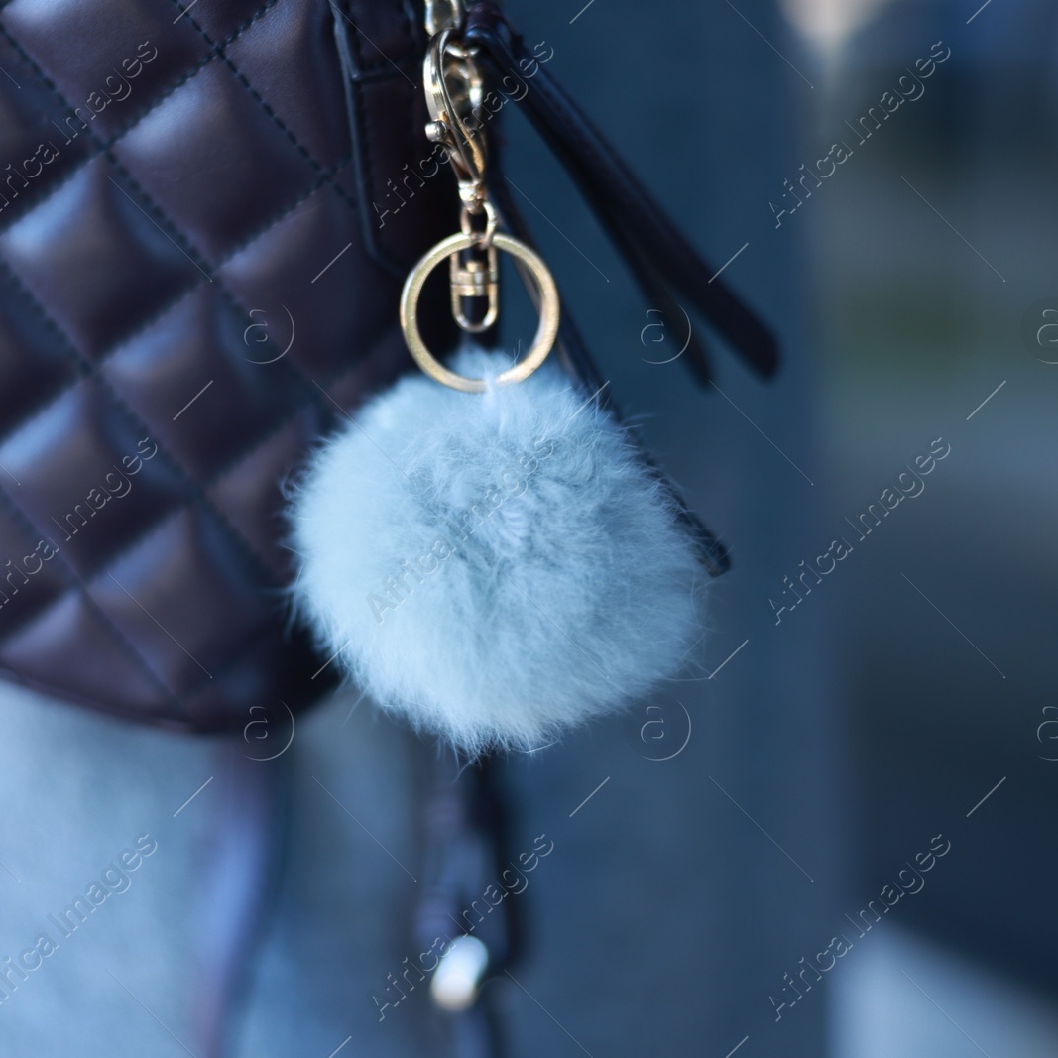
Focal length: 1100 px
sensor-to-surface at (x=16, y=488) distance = 10 inches
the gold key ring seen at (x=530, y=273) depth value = 9 inches
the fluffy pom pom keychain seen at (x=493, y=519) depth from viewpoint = 8 inches
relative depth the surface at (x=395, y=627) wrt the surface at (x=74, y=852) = -4 inches
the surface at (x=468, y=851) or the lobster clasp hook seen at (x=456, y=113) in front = The lobster clasp hook seen at (x=456, y=113)
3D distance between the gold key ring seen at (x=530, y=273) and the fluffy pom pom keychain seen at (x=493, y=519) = 2 inches
